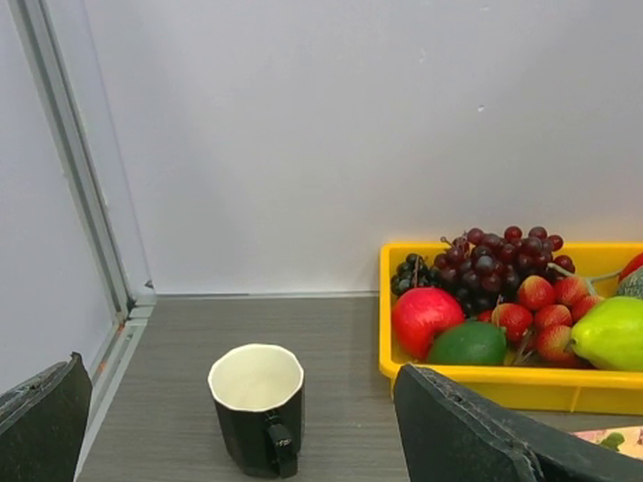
finger-to-black cup gap (mm): 365
